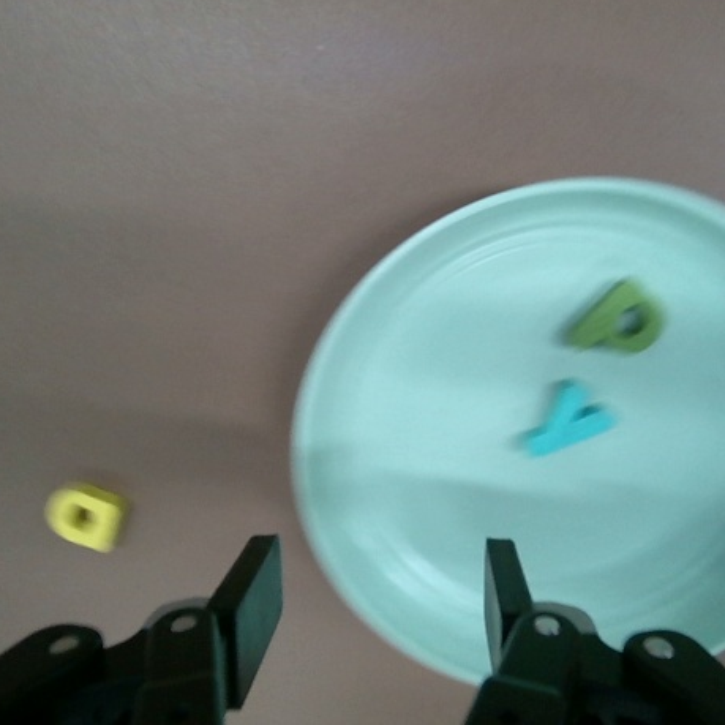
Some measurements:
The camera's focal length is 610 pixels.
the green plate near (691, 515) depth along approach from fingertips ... 8.0 cm
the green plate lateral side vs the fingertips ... Right
